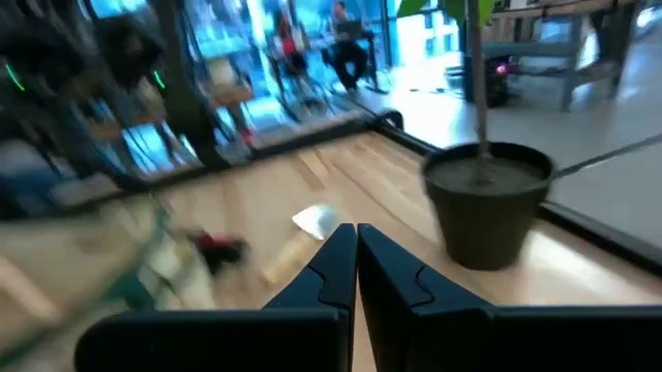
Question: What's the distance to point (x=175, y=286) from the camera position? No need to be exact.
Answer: 25 centimetres

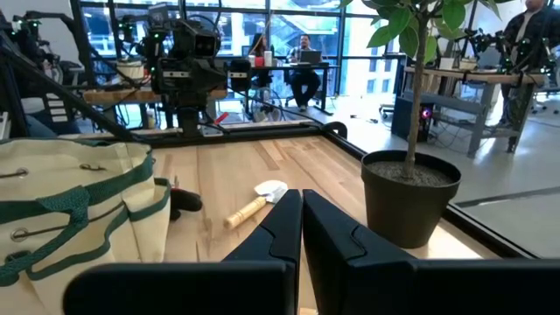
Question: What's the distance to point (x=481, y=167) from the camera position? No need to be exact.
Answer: 272 centimetres

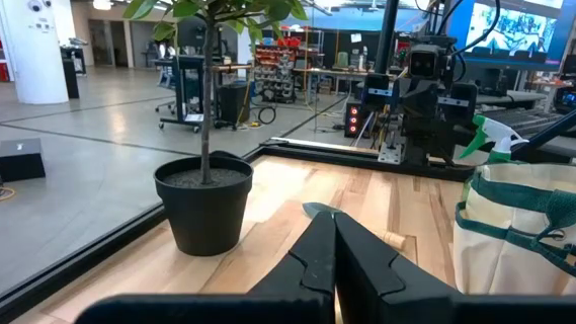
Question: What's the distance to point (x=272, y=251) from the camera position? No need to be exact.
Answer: 41 centimetres

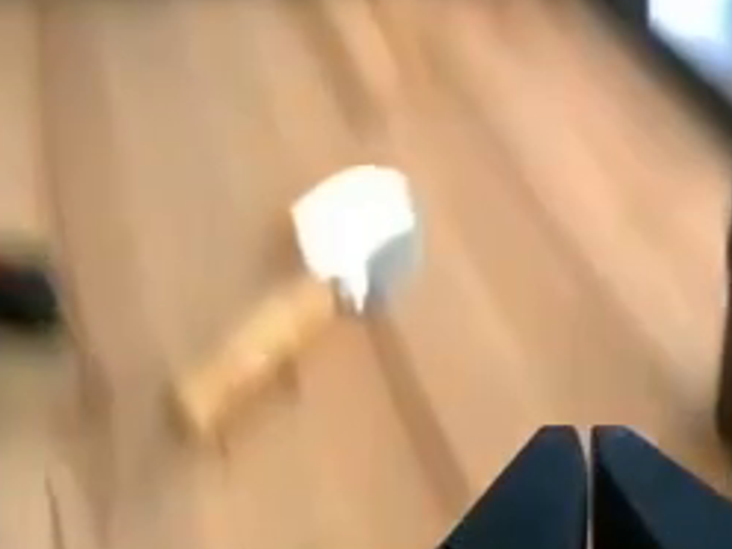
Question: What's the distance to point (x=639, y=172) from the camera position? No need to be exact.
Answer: 49 centimetres

